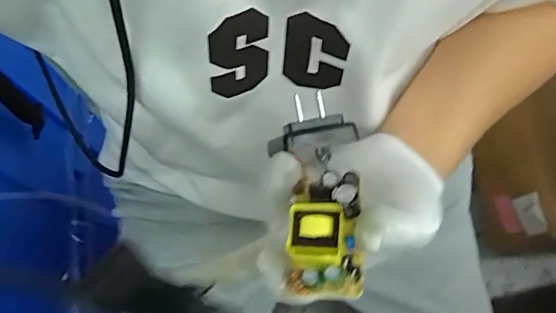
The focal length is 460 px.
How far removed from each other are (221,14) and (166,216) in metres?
0.288

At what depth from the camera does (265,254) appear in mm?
219

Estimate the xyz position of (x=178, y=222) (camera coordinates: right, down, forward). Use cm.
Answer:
(-10.4, 6.9, 47.5)

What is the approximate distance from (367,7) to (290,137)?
0.255ft

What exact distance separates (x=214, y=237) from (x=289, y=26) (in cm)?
26.5

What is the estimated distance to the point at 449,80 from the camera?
334 mm

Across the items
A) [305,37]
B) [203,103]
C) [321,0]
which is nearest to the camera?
[321,0]

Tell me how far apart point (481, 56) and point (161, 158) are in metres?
0.273

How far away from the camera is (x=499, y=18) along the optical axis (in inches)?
13.02

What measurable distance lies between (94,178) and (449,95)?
555 millimetres

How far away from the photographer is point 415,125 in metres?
0.337

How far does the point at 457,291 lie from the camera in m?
0.552

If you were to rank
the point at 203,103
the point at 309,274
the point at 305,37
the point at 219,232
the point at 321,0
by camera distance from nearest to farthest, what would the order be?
the point at 309,274, the point at 321,0, the point at 305,37, the point at 203,103, the point at 219,232

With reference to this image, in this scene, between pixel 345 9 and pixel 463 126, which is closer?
pixel 345 9

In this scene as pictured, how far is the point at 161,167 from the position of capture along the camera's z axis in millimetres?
441

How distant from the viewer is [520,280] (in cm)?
101.2

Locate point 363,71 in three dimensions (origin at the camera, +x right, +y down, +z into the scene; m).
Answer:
(0.051, -0.050, 0.272)

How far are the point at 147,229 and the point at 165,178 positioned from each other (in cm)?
7.2

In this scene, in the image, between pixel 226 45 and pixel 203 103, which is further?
pixel 203 103

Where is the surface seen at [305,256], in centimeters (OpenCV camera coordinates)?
(1.3, 4.7, 21.3)

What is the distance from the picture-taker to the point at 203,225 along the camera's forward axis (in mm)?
471

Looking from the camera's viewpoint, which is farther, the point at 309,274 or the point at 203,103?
the point at 203,103

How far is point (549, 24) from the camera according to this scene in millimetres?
339
